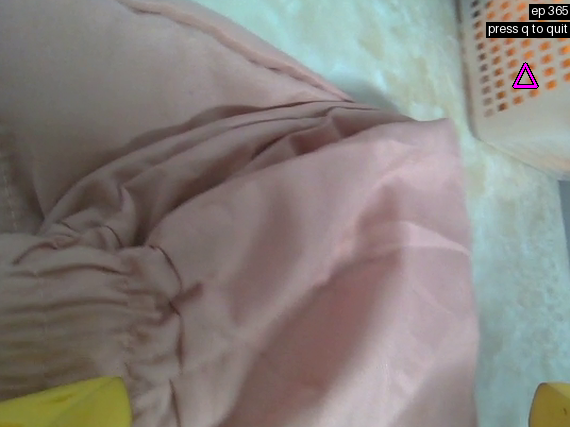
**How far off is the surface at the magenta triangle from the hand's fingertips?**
33.5cm

